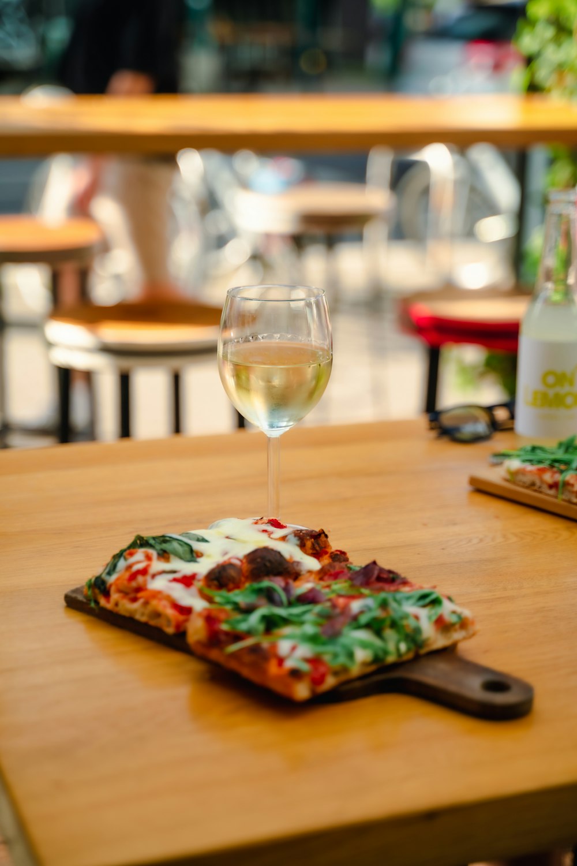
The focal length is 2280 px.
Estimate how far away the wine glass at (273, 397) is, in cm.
147.8
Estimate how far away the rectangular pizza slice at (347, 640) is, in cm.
131.7
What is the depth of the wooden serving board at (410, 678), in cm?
130.5
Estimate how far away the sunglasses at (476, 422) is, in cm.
180.4
